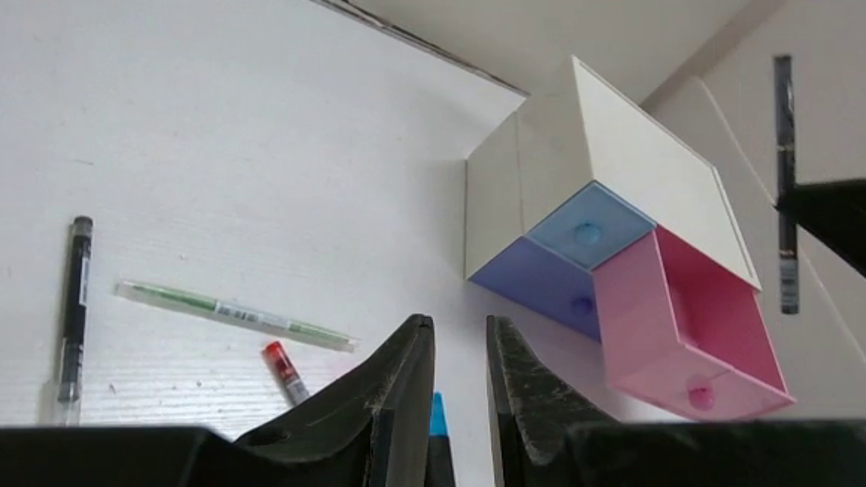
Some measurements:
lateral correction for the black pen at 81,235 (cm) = left 21.8
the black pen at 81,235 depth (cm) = 32.4
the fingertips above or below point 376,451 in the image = above
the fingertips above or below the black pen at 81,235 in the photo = below
